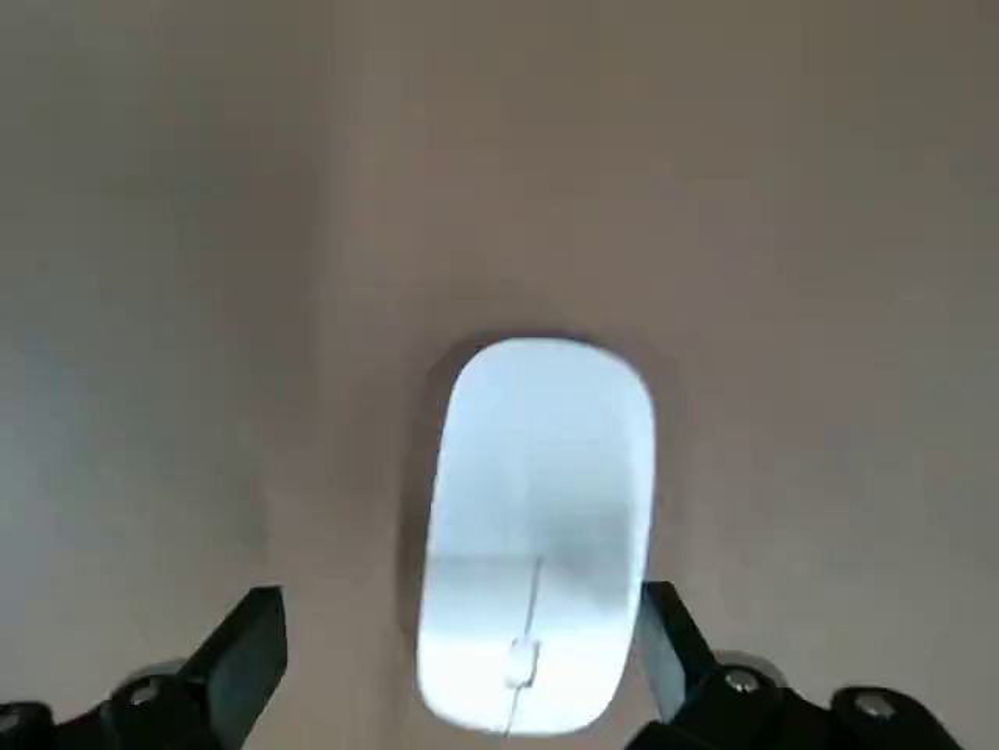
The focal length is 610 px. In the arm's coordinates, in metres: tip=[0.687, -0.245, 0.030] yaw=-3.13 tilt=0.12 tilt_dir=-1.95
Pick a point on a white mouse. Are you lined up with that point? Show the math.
White mouse: pixel (547, 461)
Spot straight below the gripper: (468, 580)
Error right in the image ≈ 0.022 m
Error up in the image ≈ 0.031 m
Image right, in the arm's axes = (cos(yaw), sin(yaw)) = (cos(-3.13), sin(-3.13)) = (-1.000, -0.012)
Image up, in the arm's axes = (-sin(yaw), cos(yaw)) = (0.012, -1.000)
Move = error right * image right + error up * image up = 0.022 * (-1.000, -0.012) + 0.031 * (0.012, -1.000) = (-0.022, -0.031) m
New position = tip + move = (0.687, -0.245) + (-0.022, -0.031) = (0.665, -0.276) m
Distance to move = sqrt((-0.022)^2 + (-0.031)^2) = 0.038 m
Lined up (within 0.02 m)? 0.038 >= 0.02, so no
